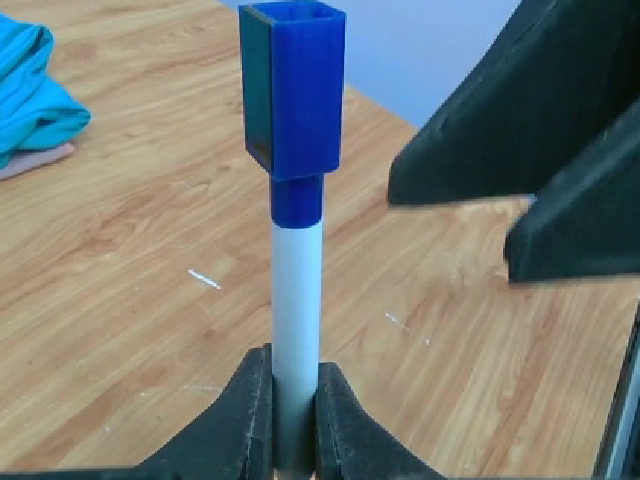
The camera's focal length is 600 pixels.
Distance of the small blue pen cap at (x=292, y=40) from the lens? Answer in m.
About 0.076 m

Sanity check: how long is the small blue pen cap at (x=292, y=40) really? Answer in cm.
About 2.5 cm

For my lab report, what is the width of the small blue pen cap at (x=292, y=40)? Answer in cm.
About 1.4 cm

